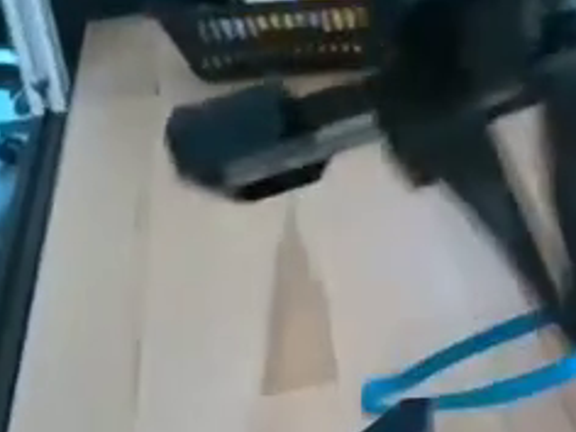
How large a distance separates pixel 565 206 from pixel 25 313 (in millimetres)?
276

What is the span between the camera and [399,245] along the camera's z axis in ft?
1.230

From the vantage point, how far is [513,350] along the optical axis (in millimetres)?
314

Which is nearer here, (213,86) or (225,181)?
(225,181)

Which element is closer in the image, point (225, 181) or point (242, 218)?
point (225, 181)

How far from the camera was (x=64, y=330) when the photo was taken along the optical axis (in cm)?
38.5

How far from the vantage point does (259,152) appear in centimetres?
22.2

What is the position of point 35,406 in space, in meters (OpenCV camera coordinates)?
(-0.101, 0.079, 0.355)

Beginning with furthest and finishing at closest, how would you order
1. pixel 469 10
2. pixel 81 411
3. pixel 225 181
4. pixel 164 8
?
1. pixel 164 8
2. pixel 81 411
3. pixel 225 181
4. pixel 469 10

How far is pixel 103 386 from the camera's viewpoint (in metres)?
0.354

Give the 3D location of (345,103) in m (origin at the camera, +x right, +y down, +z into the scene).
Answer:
(0.017, -0.032, 0.233)

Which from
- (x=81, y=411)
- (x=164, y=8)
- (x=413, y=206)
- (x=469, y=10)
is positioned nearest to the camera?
(x=469, y=10)

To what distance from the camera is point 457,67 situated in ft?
0.682

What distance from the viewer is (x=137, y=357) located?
0.361 meters

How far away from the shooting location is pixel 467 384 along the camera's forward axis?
307 mm

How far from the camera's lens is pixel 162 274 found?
39.8 cm

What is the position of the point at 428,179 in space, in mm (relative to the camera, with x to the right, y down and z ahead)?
(40, -11, 226)

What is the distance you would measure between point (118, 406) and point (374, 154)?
0.590ft

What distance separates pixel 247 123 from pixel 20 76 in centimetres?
35.1

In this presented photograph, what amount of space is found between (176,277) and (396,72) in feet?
0.684

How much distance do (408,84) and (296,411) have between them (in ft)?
0.520

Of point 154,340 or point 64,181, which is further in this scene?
point 64,181
